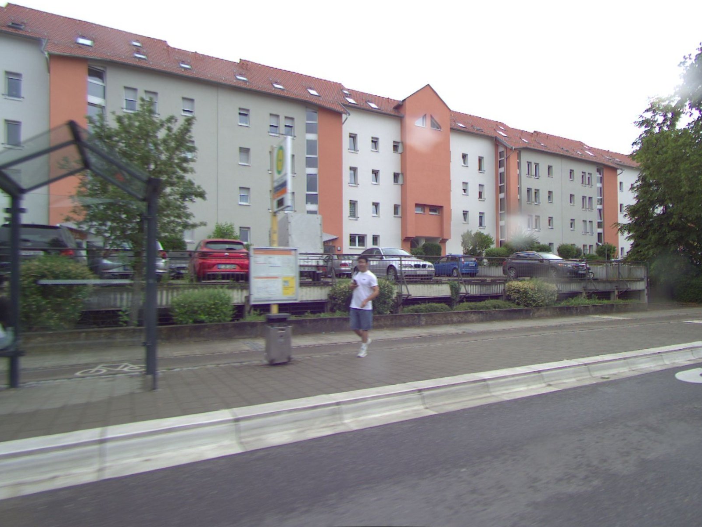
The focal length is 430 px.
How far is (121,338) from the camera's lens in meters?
9.62

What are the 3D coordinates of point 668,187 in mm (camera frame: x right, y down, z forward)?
(17086, -3918, 22130)

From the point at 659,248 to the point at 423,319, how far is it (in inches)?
793

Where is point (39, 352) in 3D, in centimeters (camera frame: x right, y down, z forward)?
(-583, 161, 854)

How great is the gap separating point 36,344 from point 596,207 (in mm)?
54469

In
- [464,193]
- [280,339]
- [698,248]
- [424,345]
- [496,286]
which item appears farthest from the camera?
[464,193]

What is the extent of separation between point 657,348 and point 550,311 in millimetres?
9023

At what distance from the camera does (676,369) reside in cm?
613

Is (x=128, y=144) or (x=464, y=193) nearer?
(x=128, y=144)

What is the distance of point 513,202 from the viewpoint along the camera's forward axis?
41.9 meters

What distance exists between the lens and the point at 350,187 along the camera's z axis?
35582mm

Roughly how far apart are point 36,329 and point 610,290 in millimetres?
21846

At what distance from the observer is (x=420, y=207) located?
126ft

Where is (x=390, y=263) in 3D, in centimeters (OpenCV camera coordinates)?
(141, -1, 1538)

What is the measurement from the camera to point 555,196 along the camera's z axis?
150 ft

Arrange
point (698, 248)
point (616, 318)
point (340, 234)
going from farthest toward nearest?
point (340, 234) > point (698, 248) > point (616, 318)

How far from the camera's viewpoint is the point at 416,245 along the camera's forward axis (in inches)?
1407

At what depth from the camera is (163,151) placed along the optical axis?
10237 mm

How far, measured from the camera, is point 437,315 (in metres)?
13.5

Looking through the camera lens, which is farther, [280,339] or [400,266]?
[400,266]

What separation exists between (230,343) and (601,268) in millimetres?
19352

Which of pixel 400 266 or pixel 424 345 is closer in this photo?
pixel 424 345

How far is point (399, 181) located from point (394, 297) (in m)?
24.9
